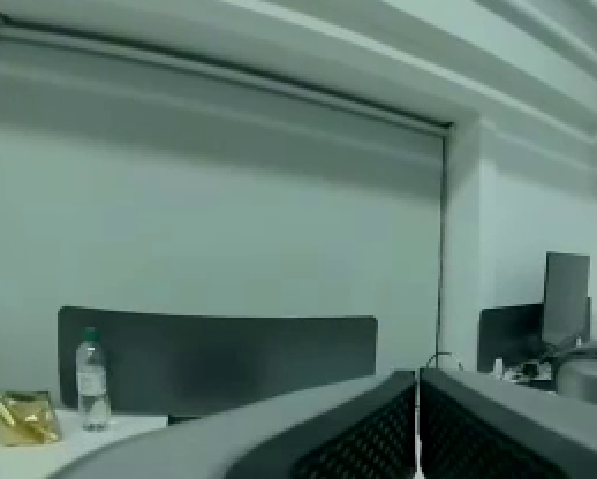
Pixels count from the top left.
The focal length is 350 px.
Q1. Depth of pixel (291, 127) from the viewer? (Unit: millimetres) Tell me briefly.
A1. Measured from the camera, pixel (291, 127) is 1254 mm away.

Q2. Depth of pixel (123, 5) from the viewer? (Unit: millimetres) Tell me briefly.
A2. Measured from the camera, pixel (123, 5) is 923 mm away.

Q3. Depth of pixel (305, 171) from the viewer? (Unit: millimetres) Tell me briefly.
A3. Measured from the camera, pixel (305, 171) is 1259 mm away.

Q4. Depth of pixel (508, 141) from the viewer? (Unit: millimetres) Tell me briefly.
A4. Measured from the camera, pixel (508, 141) is 1303 mm away.

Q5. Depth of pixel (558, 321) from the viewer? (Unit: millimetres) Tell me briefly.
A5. Measured from the camera, pixel (558, 321) is 998 mm away.

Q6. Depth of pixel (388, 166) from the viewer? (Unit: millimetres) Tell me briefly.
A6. Measured from the camera, pixel (388, 166) is 1341 mm away.

